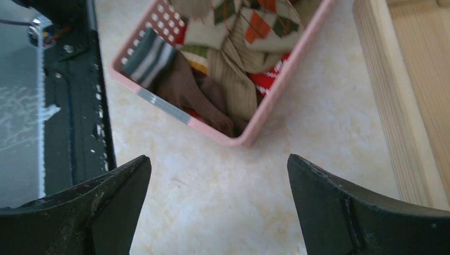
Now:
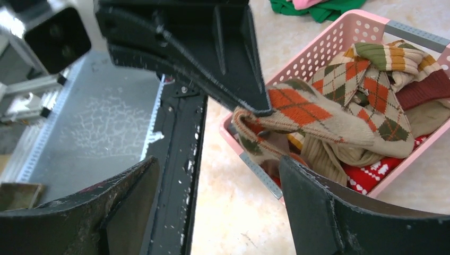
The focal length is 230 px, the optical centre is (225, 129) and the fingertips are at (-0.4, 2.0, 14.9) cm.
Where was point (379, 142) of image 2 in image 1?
[275, 40]
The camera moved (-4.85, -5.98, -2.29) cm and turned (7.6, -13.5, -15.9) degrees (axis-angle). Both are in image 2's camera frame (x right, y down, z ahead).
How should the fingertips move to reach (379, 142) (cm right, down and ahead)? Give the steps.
In image 1: (275, 40)
Lens distortion: small
With the camera's turn undone = (275, 40) rotated by (-7.6, 13.5, 15.9) degrees = (353, 92)
Shift in y = 92 - 142 = -50 px
Pixels from centre = 92 - 129 = -37 px
Depth = (focal length * move down - pixels from centre * move ahead) / shift = (230 * (-5.98) - (-37) * (-2.29)) / (-50) = (-1375.4 - 84.73) / (-50) = -1460.13 / (-50) = 29.2 cm
Right of the camera: about 19.8 cm
Down from the camera: about 1.7 cm
From the fingertips = (right, down, depth) - fingertips = (19.8, 1.7, 29.2) - (-0.4, 2.0, 14.9) = (20.2, -0.3, 14.3) cm
Is that point where the fingertips would close? no
